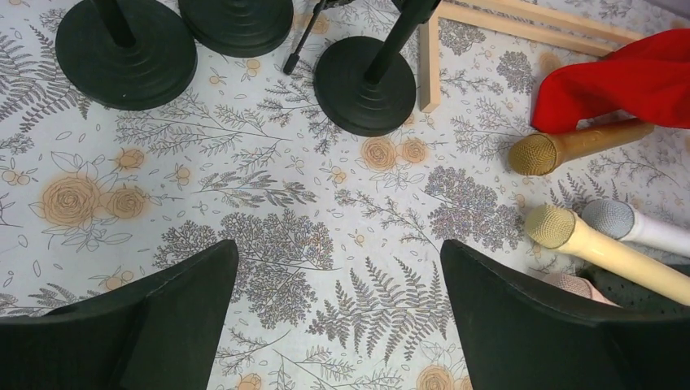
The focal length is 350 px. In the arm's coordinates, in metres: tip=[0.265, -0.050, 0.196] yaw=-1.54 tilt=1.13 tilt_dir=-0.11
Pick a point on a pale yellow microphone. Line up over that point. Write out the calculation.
Pale yellow microphone: at (554, 227)
Where the gripper would land: (289, 264)
Error right in the picture ≈ 0.265 m
Error up in the picture ≈ 0.038 m
Picture right, in the arm's axes = (cos(yaw), sin(yaw)) = (cos(-1.54), sin(-1.54)) = (0.031, -1.000)
Picture up, in the arm's axes = (-sin(yaw), cos(yaw)) = (1.000, 0.031)
Move = error right × picture right + error up × picture up = 0.265 × (0.031, -1.000) + 0.038 × (1.000, 0.031) = (0.046, -0.264) m
Target = tip + move = (0.265, -0.050) + (0.046, -0.264) = (0.311, -0.314) m
Length of the move = √(0.046² + (-0.264)²) = 0.268 m
Lined up to begin with (within 0.02 m)? 0.268 ≥ 0.02, so no
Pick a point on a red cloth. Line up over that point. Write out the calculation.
Red cloth: at (635, 81)
Where the gripper would land: (289, 264)
Error right in the picture ≈ 0.382 m
Error up in the picture ≈ 0.208 m
Picture right, in the arm's axes = (cos(yaw), sin(yaw)) = (cos(-1.54), sin(-1.54)) = (0.031, -1.000)
Picture up, in the arm's axes = (-sin(yaw), cos(yaw)) = (1.000, 0.031)
Move = error right × picture right + error up × picture up = 0.382 × (0.031, -1.000) + 0.208 × (1.000, 0.031) = (0.220, -0.376) m
Target = tip + move = (0.265, -0.050) + (0.220, -0.376) = (0.485, -0.426) m
Length of the move = √(0.220² + (-0.376)²) = 0.436 m
Lined up to begin with (within 0.02 m)? 0.436 ≥ 0.02, so no
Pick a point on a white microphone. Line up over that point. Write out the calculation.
White microphone: at (609, 214)
Where the gripper would land: (289, 264)
Error right in the picture ≈ 0.345 m
Error up in the picture ≈ 0.055 m
Picture right, in the arm's axes = (cos(yaw), sin(yaw)) = (cos(-1.54), sin(-1.54)) = (0.031, -1.000)
Picture up, in the arm's axes = (-sin(yaw), cos(yaw)) = (1.000, 0.031)
Move = error right × picture right + error up × picture up = 0.345 × (0.031, -1.000) + 0.055 × (1.000, 0.031) = (0.066, -0.343) m
Target = tip + move = (0.265, -0.050) + (0.066, -0.343) = (0.331, -0.393) m
Length of the move = √(0.066² + (-0.343)²) = 0.349 m
Lined up to begin with (within 0.02 m)? 0.349 ≥ 0.02, so no
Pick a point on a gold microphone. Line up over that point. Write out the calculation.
Gold microphone: at (542, 150)
Where the gripper would land: (289, 264)
Error right in the picture ≈ 0.258 m
Error up in the picture ≈ 0.120 m
Picture right, in the arm's axes = (cos(yaw), sin(yaw)) = (cos(-1.54), sin(-1.54)) = (0.031, -1.000)
Picture up, in the arm's axes = (-sin(yaw), cos(yaw)) = (1.000, 0.031)
Move = error right × picture right + error up × picture up = 0.258 × (0.031, -1.000) + 0.120 × (1.000, 0.031) = (0.128, -0.254) m
Target = tip + move = (0.265, -0.050) + (0.128, -0.254) = (0.393, -0.304) m
Length of the move = √(0.128² + (-0.254)²) = 0.284 m
Lined up to begin with (within 0.02 m)? 0.284 ≥ 0.02, so no
